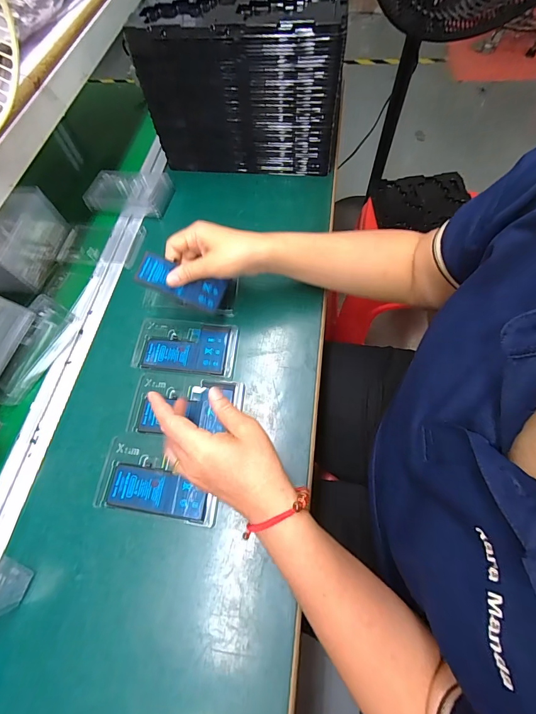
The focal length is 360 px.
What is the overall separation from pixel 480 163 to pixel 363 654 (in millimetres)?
2022

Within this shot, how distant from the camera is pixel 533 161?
0.775 feet

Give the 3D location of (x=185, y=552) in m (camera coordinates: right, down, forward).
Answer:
(-0.083, 0.182, 0.389)

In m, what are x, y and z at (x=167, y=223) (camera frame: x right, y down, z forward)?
(-0.166, -0.225, 0.551)

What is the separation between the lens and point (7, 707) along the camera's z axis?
1.180 feet

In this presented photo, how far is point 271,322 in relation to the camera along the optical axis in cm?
47.7

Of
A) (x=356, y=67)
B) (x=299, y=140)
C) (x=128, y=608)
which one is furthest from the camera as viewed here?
(x=356, y=67)

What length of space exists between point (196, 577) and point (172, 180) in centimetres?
55.4

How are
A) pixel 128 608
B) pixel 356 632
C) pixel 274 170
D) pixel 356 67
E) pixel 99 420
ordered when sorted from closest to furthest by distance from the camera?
1. pixel 356 632
2. pixel 128 608
3. pixel 99 420
4. pixel 274 170
5. pixel 356 67

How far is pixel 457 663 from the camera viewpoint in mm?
259

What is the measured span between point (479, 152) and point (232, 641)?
2.100 metres

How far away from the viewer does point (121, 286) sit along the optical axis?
0.509 m

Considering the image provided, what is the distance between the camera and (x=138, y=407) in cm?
43.2

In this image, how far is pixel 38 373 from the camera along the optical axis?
1.511 ft

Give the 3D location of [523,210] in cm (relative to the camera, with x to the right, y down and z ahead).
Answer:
(16.9, -10.1, 23.3)

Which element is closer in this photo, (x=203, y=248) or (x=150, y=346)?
(x=203, y=248)

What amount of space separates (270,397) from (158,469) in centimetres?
14.4

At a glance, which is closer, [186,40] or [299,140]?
[186,40]

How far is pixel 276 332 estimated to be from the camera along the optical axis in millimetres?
468

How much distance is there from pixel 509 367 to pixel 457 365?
0.252 ft

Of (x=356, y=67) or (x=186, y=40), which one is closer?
(x=186, y=40)

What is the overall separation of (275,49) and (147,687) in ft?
2.175

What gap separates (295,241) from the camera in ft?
1.314
